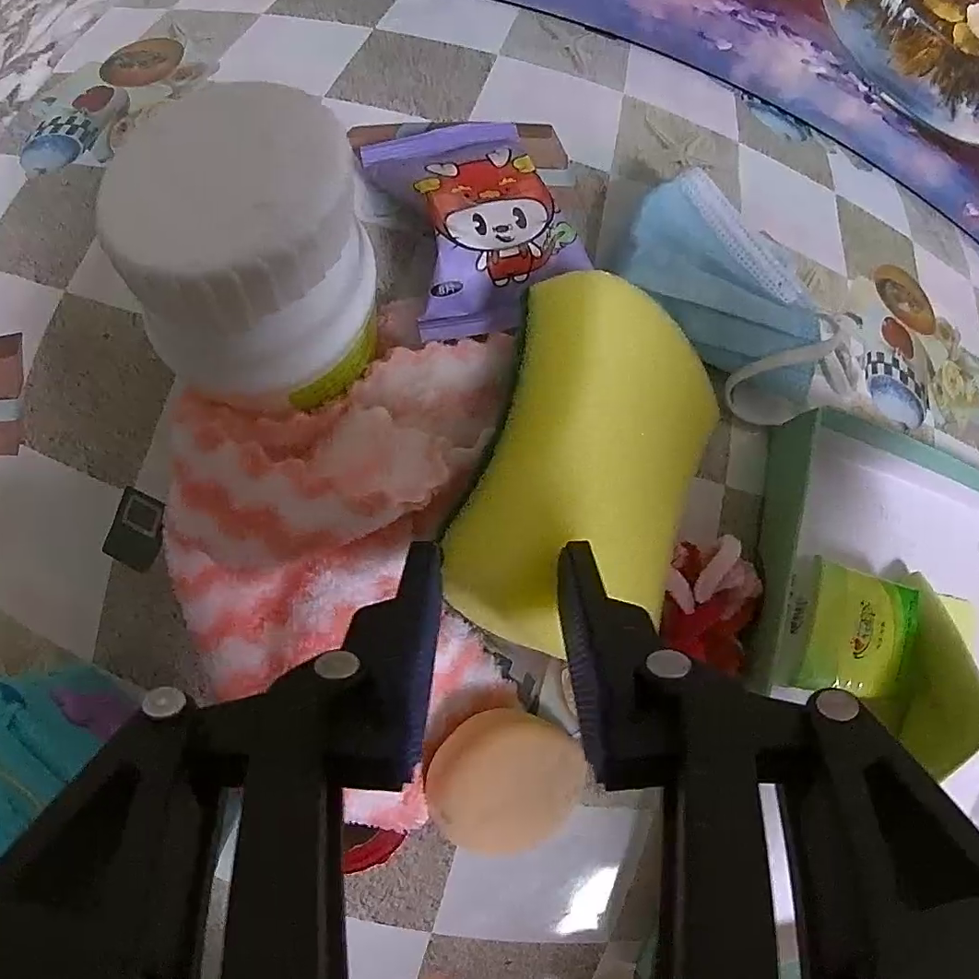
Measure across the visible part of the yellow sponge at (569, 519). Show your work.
Real span: about 9.4 cm
Endpoints: (526, 646), (647, 296)
Apparent span = sqrt((647 - 526)^2 + (646 - 296)^2) = 370 px
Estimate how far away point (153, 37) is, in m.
0.216
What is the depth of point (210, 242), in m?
0.081
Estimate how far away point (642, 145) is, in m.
0.238
